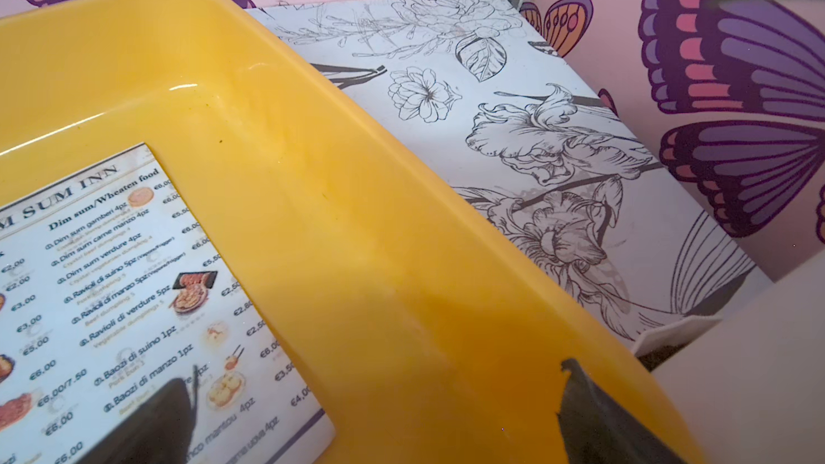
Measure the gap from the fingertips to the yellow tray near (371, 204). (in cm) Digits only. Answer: 9.8
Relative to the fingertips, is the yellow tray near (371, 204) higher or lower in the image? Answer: higher
